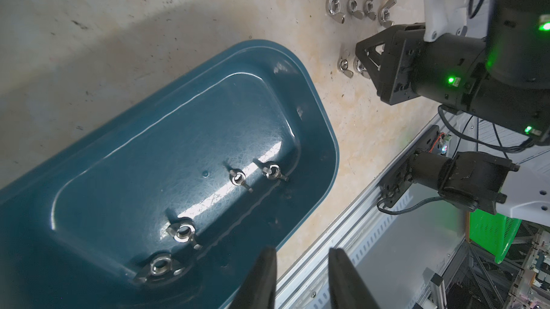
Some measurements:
Question: Tool tip moves 8.9 centimeters along its heading. Still short of the glossy storage box at x=89, y=211 afterwards? (Y/N)
Answer: N.

Question: Must the end effector translate rightward to align with the glossy storage box at x=89, y=211? (Y/N)
Answer: N.

